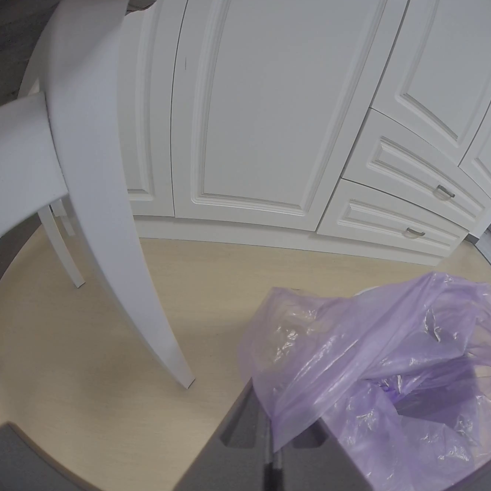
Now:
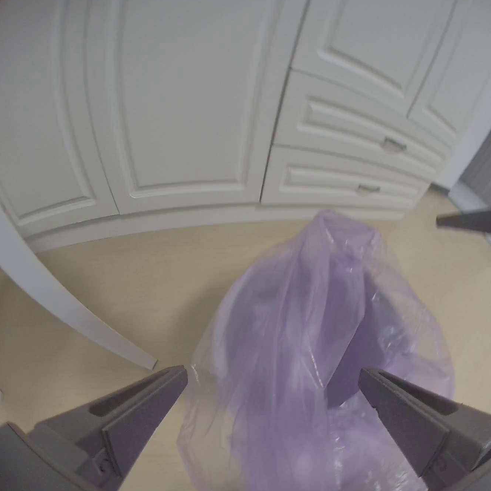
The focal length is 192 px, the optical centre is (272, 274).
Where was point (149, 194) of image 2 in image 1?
[212, 203]
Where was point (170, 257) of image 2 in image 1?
[220, 271]
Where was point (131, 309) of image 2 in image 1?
[173, 318]
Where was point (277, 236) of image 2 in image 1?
[326, 267]
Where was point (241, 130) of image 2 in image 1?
[316, 158]
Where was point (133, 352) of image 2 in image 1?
[183, 367]
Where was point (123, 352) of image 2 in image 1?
[174, 366]
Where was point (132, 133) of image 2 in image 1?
[211, 137]
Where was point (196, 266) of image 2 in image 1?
[247, 285]
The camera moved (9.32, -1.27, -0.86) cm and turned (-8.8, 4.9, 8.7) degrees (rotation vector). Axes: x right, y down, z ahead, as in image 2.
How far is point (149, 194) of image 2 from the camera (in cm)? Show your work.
Match in image 1: (212, 203)
Lens distortion: too large to triangulate
Estimated depth ≈ 41.7 cm
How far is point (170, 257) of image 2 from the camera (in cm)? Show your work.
Match in image 1: (220, 271)
Lens distortion: too large to triangulate
Estimated depth ≈ 48.3 cm
